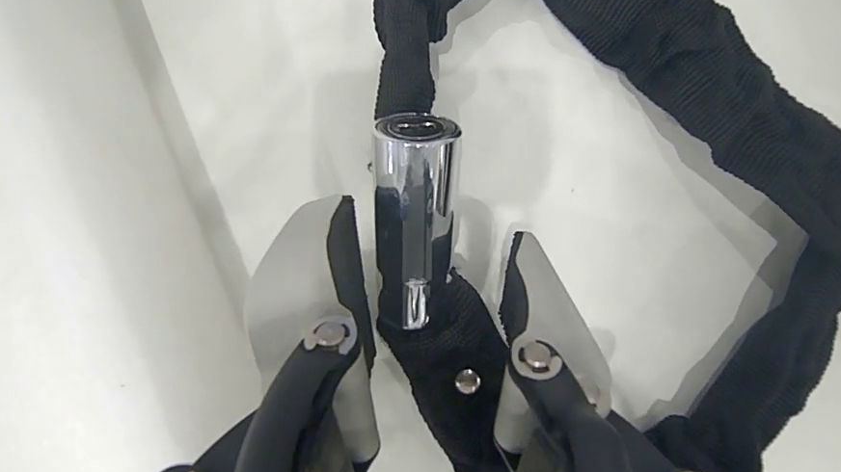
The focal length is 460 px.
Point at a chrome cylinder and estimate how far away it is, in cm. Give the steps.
Location: (414, 219)
Opposite edges: (416, 113), (416, 330)
Size in pixels = 330 - 113 = 217 px
Actual size: about 5.1 cm
Depth = focal length * actual size / size in pixels = 460 * 5.1 / 217 = 10.8 cm
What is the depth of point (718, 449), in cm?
11.9
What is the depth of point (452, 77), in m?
0.135
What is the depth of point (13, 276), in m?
0.105
